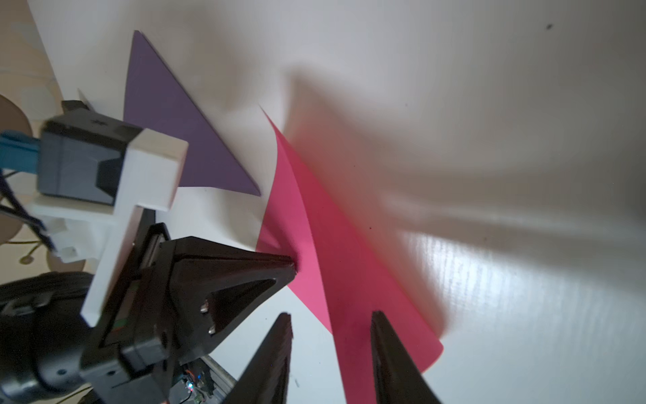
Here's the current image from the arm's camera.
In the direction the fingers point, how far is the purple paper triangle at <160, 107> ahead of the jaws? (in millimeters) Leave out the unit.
166
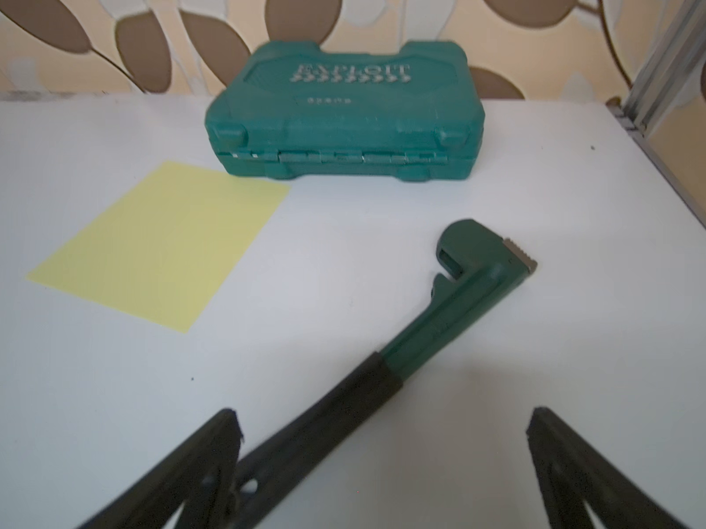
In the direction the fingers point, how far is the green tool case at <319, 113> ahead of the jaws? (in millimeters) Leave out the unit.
220
